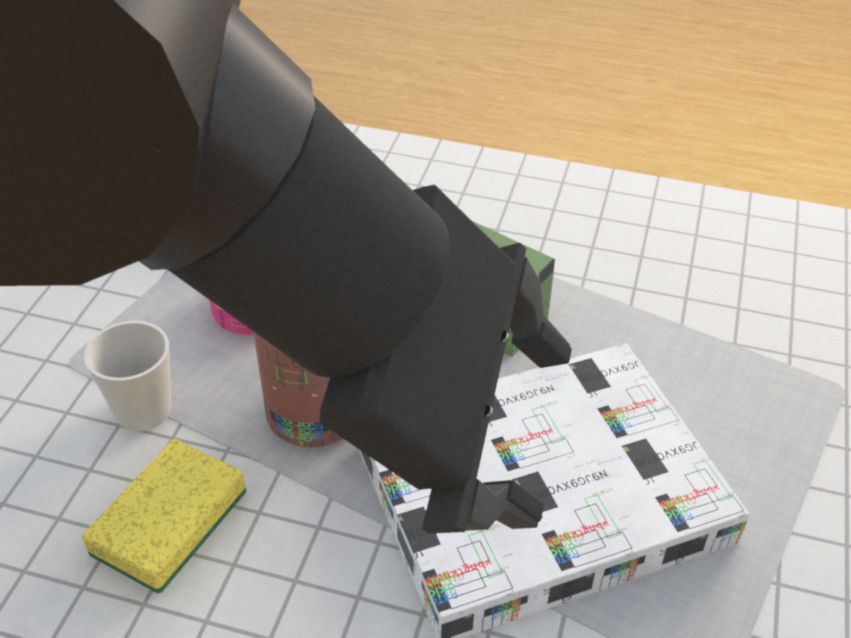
Operator: What distance is there between the sponge located at <164, 515> and the box located at <590, 487>?
a. 71.4 cm b. 33.7 cm c. 15.9 cm d. 7.5 cm
Robot: b
Operator: Say the depth of the cup located at <131, 358>.
a. 164.4 cm b. 92.6 cm c. 291.7 cm
Robot: b
Operator: what is distance of the box located at <590, 487> to the camera
a. 82.8 cm b. 43.2 cm c. 158.9 cm
Robot: a
